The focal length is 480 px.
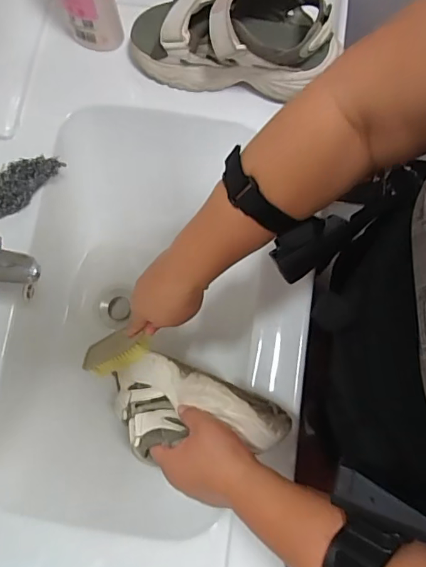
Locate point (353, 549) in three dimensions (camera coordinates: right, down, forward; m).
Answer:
(0.095, 0.179, 0.332)

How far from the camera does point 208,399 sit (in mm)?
454

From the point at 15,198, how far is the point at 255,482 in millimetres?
408

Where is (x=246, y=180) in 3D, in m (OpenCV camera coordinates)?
(0.027, -0.082, 0.378)

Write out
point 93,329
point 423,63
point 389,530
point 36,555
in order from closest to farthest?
point 423,63 < point 389,530 < point 36,555 < point 93,329

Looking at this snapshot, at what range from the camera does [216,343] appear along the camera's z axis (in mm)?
629

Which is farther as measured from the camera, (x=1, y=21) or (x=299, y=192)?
(x=1, y=21)

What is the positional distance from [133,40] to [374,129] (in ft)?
1.245

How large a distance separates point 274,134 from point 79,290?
1.298 feet

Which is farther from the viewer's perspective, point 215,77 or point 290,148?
point 215,77

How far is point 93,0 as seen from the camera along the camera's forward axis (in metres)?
0.540

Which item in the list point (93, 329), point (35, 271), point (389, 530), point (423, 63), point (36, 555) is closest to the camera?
point (423, 63)

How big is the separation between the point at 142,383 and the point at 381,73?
390mm

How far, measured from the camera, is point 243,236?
404mm

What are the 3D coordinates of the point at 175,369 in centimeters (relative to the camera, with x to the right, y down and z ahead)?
(-4.1, 9.3, 51.6)

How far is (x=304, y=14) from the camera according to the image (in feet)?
1.785

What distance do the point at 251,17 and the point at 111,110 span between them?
0.672 ft

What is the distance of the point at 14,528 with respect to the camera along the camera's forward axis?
21.66 inches

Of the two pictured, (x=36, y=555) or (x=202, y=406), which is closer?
(x=202, y=406)

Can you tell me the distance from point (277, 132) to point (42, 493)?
0.465 m

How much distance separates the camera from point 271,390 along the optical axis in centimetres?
53.2

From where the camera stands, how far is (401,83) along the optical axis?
30.0 centimetres

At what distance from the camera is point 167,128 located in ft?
2.008
